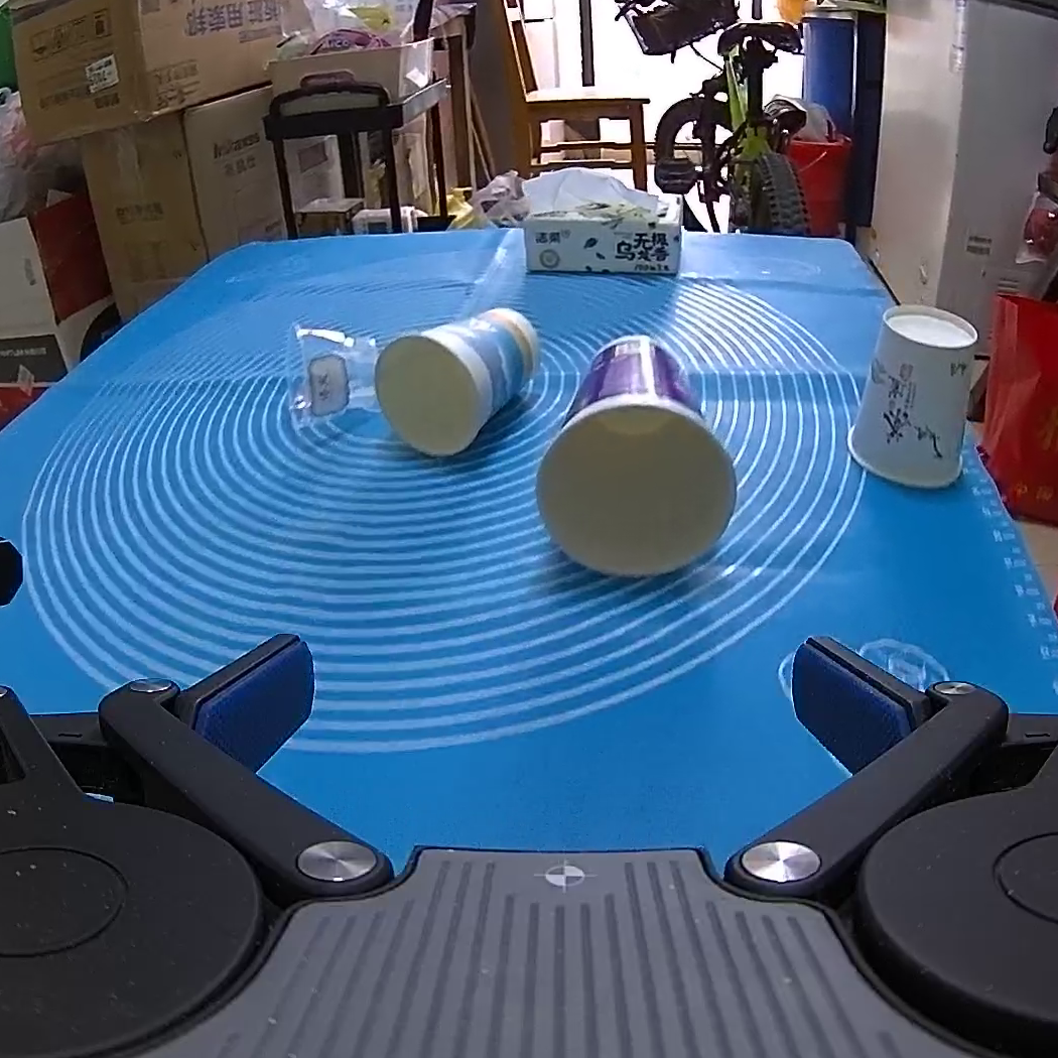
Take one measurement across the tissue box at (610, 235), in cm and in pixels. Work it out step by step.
True size ≈ 13.2 cm
Edges: (524, 235), (680, 235)
Size in the image = 680 − 524 = 156 px
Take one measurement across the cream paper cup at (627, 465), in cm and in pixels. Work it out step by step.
True size ≈ 7.7 cm
Edges: (540, 513), (706, 422)
Size in the image = √((706 − 540)² + (513 − 422)²) = 189 px
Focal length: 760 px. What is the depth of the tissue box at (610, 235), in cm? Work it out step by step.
Depth = focal length × true size / size in the image = 760 × 13.2 / 156 = 64.3 cm
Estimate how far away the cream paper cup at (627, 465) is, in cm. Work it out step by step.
Depth = focal length × true size / size in the image = 760 × 7.7 / 189 = 31.0 cm
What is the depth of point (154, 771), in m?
0.069
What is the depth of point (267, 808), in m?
0.065
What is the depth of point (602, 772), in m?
0.243
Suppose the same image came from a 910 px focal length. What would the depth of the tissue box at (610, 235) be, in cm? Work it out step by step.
Depth = focal length × true size / size in the image = 910 × 13.2 / 156 = 77.0 cm
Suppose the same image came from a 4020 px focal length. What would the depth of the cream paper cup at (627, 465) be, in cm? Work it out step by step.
Depth = focal length × true size / size in the image = 4020 × 7.7 / 189 = 163.8 cm
